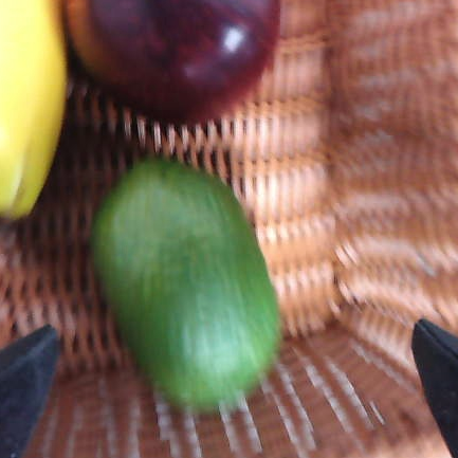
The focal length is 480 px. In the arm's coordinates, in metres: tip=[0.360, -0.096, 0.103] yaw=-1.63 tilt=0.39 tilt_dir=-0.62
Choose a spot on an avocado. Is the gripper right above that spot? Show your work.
Avocado: at (181, 268)
Where the gripper would land: (226, 317)
Gap right in the image ≈ -0.013 m
Gap up in the image ≈ 0.015 m
Image right, in the arm's axes = (cos(yaw), sin(yaw)) = (cos(-1.63), sin(-1.63)) = (-0.059, -0.998)
Image up, in the arm's axes = (-sin(yaw), cos(yaw)) = (0.998, -0.059)
Move = gap right × image right + gap up × image up = -0.013 × (-0.059, -0.998) + 0.015 × (0.998, -0.059) = (0.016, 0.012) m
New position = tip + move = (0.360, -0.096) + (0.016, 0.012) = (0.376, -0.084) m
Distance to move = √(0.016² + 0.012²) = 0.02000 m
Lined up (within 0.02 m)? 0.02000 ≥ 0.02, so no
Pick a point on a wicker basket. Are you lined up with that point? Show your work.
Wicker basket: at (360, 157)
Where the gripper would land: (226, 317)
Gap right in the image ≈ 0.060 m
Gap up in the image ≈ 0.052 m
Image right, in the arm's axes = (cos(yaw), sin(yaw)) = (cos(-1.63), sin(-1.63)) = (-0.059, -0.998)
Image up, in the arm's axes = (-sin(yaw), cos(yaw)) = (0.998, -0.059)
Move = gap right × image right + gap up × image up = 0.060 × (-0.059, -0.998) + 0.052 × (0.998, -0.059) = (0.048, -0.063) m
New position = tip + move = (0.360, -0.096) + (0.048, -0.063) = (0.408, -0.159) m
Distance to move = √(0.048² + (-0.063)²) = 0.079 m
Lined up (within 0.02 m)? 0.079 ≥ 0.02, so no
